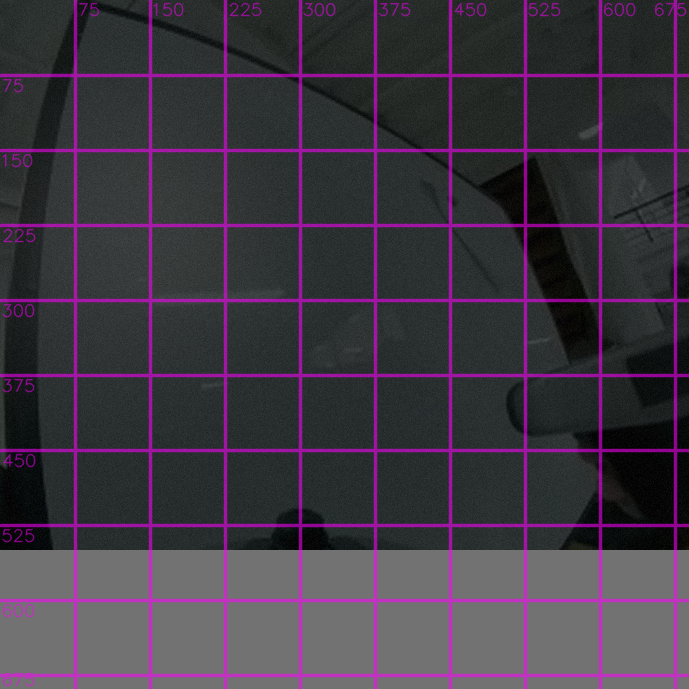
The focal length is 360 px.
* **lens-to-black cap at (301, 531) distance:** 84 mm
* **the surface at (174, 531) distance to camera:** 173 mm
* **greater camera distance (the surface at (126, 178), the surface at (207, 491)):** the surface at (126, 178)
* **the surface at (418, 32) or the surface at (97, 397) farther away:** the surface at (418, 32)
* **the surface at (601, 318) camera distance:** 3259 mm
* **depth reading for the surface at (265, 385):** 279 mm
